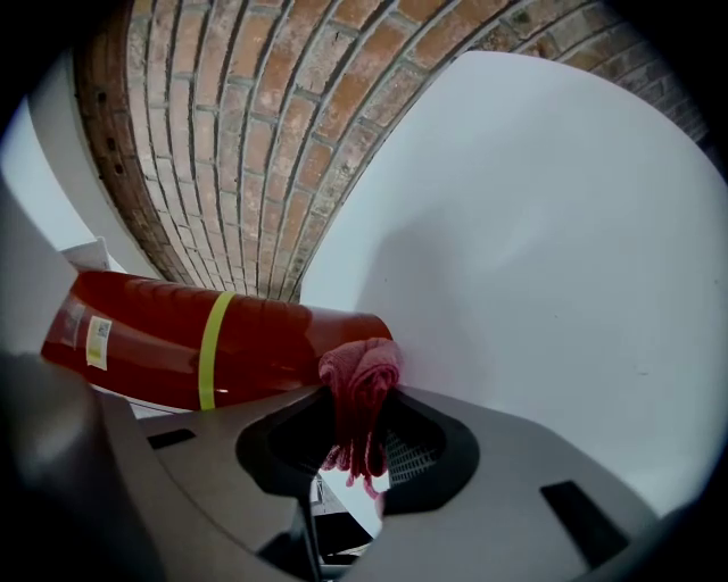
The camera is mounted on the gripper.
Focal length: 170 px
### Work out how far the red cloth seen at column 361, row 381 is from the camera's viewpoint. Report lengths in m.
Approx. 0.088 m.

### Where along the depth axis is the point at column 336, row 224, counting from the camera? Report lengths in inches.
Approx. 15.9 in.

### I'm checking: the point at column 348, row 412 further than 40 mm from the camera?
Yes.

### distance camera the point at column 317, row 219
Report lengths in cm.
Approx. 42.7 cm.

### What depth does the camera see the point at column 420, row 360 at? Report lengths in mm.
Approx. 130 mm.

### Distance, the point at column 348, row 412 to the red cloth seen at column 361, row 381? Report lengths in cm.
Approx. 2.0 cm.

